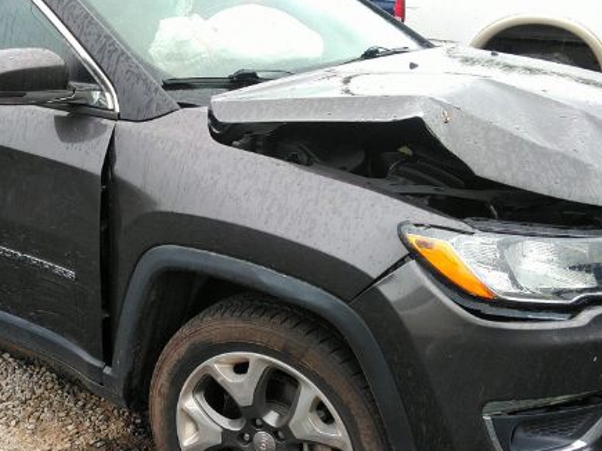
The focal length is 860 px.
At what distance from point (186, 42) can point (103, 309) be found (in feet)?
2.91

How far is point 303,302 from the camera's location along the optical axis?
208 centimetres

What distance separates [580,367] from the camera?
2.01 metres

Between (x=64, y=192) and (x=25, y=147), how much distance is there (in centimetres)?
22

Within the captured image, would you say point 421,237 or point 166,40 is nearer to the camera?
point 421,237

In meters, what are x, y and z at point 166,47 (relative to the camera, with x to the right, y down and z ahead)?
(-0.42, -0.55, 2.66)

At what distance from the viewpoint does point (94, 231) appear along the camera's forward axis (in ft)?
8.04

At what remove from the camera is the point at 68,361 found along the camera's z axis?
269 centimetres

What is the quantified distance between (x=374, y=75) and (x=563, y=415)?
3.54ft

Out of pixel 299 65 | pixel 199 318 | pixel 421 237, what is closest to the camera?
pixel 421 237

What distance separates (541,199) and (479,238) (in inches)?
8.1

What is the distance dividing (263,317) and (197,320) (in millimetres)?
241

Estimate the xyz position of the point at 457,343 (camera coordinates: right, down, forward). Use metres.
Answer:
(0.35, 0.26, 1.96)

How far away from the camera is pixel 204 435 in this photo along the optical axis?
2426 millimetres

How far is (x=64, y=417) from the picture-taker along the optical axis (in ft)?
10.4

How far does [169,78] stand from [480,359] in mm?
1225

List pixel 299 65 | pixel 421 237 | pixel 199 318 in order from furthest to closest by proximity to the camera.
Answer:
pixel 299 65
pixel 199 318
pixel 421 237

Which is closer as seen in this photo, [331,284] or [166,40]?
[331,284]

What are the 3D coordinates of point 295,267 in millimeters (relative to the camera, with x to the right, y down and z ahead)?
(-16, 103, 2095)

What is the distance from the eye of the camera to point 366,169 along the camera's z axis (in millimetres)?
2188

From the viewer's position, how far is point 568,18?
6508 mm

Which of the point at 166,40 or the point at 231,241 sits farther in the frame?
the point at 166,40

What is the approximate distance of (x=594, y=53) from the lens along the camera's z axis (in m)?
6.52
